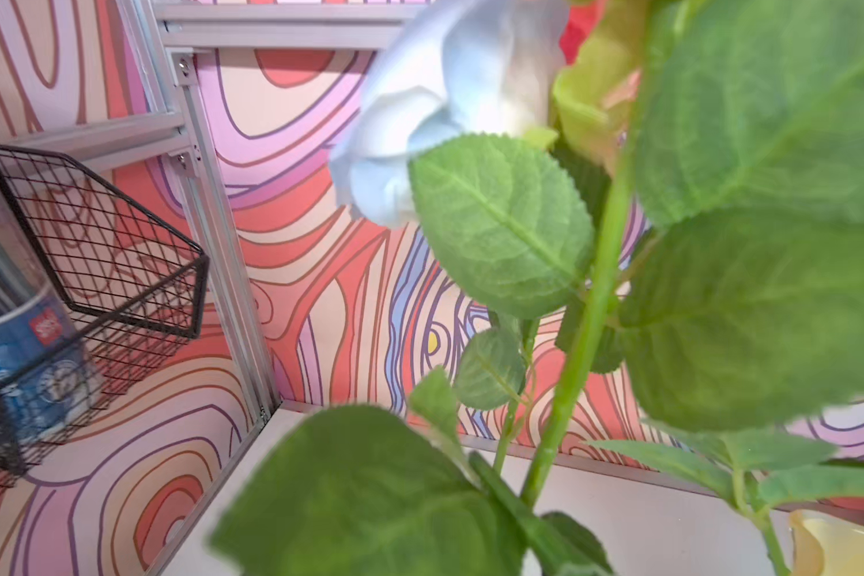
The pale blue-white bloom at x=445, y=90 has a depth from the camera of 8 centimeters.
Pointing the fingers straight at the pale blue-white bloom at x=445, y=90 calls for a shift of 0 centimeters to the right and 9 centimeters up.
